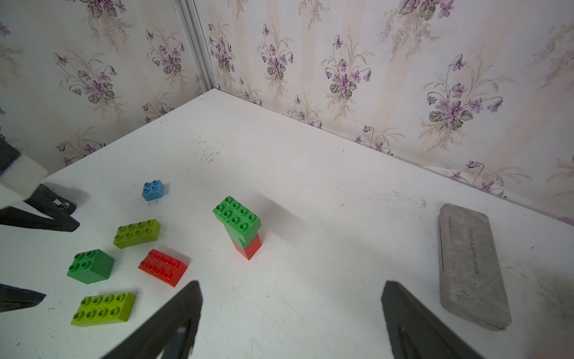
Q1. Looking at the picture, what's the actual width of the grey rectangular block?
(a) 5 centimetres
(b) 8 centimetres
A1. (b)

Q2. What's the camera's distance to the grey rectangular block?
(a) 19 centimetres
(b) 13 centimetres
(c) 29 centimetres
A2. (c)

